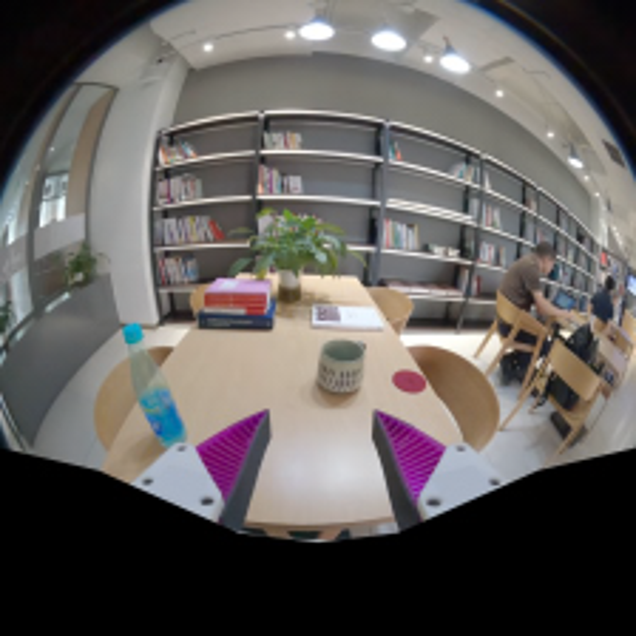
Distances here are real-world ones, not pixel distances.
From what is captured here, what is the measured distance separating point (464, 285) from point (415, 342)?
856mm

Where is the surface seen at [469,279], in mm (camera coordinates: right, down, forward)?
(1543, -385, 2185)

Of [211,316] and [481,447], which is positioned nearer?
[481,447]

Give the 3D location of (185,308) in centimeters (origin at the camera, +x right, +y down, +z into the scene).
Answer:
(-153.2, -10.6, 256.9)

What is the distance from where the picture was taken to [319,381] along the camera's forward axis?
53.0 cm

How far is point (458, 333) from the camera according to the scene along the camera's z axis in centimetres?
246.1

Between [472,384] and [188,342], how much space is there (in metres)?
0.860

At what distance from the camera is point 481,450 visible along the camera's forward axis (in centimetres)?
40.3

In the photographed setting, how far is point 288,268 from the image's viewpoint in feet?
3.112

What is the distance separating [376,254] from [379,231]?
0.203m

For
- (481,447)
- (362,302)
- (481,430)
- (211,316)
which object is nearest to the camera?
(481,447)

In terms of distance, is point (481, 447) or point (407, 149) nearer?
point (481, 447)

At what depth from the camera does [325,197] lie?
1.928 meters

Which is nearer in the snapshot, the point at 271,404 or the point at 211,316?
the point at 271,404

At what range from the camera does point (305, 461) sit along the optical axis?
1.172 ft

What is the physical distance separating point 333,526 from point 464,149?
2.881 m

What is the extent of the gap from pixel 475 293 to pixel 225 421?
2.810 meters

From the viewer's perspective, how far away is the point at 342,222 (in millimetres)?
2254

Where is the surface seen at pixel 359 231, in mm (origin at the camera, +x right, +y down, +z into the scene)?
(389, -835, 2298)

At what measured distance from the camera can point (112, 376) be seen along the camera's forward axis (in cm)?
51.4

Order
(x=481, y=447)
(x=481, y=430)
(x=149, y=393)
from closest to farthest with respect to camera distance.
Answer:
(x=149, y=393), (x=481, y=447), (x=481, y=430)

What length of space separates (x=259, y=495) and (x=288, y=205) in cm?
229.2

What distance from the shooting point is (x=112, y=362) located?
63.18 inches
